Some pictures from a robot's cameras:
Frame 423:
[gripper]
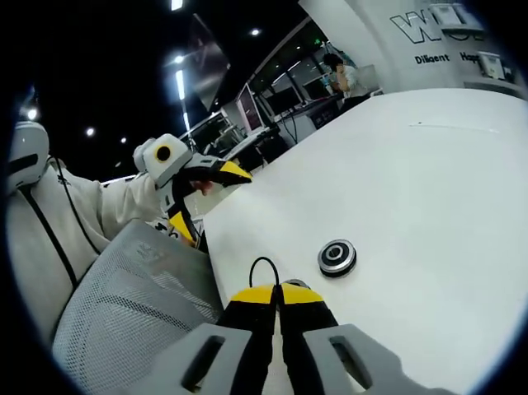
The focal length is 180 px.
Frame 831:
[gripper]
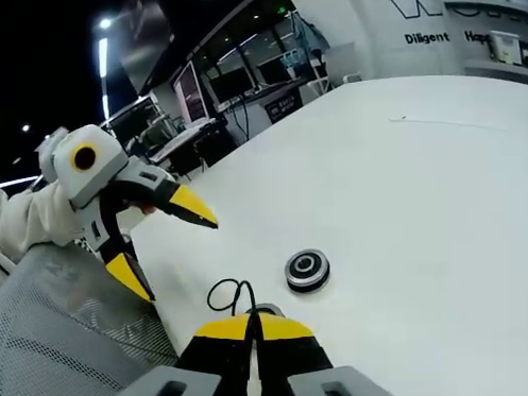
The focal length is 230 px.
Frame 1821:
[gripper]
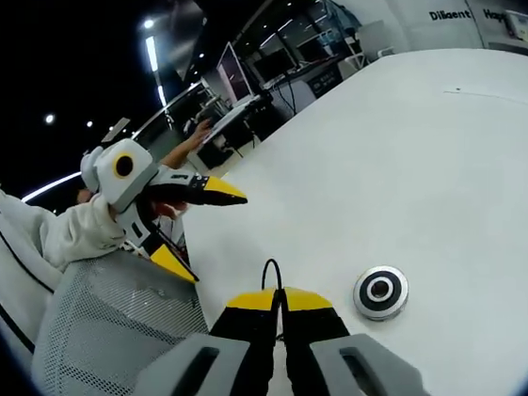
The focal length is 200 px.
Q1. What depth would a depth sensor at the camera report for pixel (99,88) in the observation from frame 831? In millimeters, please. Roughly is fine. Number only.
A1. 3124

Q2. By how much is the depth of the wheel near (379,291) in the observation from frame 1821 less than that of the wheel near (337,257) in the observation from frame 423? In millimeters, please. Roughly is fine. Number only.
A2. 57

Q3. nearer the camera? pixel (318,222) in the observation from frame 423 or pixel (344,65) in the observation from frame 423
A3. pixel (318,222) in the observation from frame 423

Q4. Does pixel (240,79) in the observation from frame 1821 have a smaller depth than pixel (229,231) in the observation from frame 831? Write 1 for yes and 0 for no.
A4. 0

